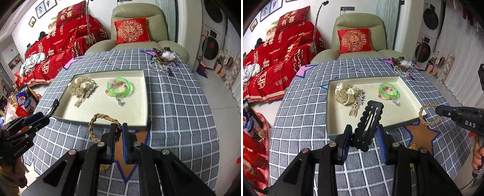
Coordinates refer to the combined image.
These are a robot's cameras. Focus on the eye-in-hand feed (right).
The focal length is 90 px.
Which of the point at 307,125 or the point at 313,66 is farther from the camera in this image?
the point at 313,66

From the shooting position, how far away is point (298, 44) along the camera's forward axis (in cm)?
68.3

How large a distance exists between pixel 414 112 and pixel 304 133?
1.151 ft

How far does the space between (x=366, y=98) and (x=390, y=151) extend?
249 mm

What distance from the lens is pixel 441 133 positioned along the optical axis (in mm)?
228

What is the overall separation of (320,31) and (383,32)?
3.556 ft

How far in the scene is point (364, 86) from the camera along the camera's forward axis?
354 mm

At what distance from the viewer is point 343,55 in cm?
91.9

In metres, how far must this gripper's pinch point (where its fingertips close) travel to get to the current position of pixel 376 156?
0.11

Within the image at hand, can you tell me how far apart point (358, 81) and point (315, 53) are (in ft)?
2.96

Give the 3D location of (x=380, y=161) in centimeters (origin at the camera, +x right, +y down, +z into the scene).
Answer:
(3.6, 13.4, 18.2)

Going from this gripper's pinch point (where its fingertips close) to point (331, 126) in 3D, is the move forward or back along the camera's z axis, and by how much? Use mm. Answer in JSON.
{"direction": "forward", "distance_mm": 93}

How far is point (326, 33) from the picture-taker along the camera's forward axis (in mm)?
1223

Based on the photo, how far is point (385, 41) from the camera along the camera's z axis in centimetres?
114.8

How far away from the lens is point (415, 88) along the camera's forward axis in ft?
1.24

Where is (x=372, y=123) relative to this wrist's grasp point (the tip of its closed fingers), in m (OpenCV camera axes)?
(0.011, -0.005, 0.001)

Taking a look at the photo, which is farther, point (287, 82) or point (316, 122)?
point (287, 82)

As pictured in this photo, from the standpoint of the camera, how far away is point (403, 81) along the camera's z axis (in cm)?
35.5

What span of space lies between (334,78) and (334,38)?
101.9cm

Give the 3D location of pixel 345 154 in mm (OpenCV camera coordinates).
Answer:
(-17, 45, 73)

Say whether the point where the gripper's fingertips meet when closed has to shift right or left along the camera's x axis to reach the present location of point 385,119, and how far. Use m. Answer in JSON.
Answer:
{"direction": "right", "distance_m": 0.058}

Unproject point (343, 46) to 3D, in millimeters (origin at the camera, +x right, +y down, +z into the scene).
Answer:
(-255, -672, 945)

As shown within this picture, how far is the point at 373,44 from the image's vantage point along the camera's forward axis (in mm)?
1073

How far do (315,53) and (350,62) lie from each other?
27.94 inches

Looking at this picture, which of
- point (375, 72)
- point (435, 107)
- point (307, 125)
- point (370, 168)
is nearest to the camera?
point (370, 168)

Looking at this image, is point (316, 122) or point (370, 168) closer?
point (370, 168)

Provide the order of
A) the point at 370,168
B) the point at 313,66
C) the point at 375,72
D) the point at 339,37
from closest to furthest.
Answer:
the point at 370,168
the point at 375,72
the point at 313,66
the point at 339,37
